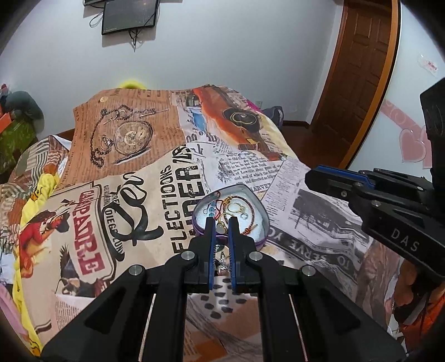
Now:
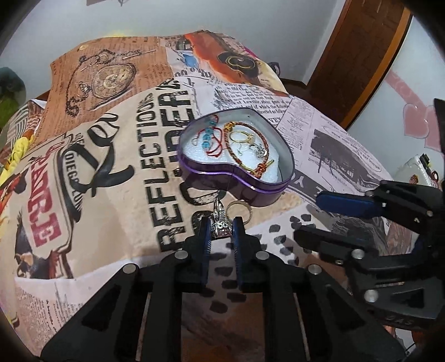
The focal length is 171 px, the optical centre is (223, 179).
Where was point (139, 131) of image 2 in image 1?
[164, 200]
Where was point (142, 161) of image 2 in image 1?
[168, 223]
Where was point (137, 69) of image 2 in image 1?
[153, 129]
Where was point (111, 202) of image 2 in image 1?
[149, 251]
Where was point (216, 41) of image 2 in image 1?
[221, 97]
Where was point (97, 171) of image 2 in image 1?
[135, 228]
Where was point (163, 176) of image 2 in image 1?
[182, 235]
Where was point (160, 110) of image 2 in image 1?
[178, 184]
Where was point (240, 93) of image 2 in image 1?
[238, 163]
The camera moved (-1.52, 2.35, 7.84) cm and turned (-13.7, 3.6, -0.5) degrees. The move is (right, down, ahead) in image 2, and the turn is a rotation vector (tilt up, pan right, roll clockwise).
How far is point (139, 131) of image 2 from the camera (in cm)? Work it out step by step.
Same point in image 1: (164, 200)
Lens distortion: too large to triangulate
Depth by eye ≈ 15.8 cm
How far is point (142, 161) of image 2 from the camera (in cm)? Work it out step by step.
Same point in image 1: (168, 223)
Lens distortion: too large to triangulate
Depth by eye ≈ 14.6 cm
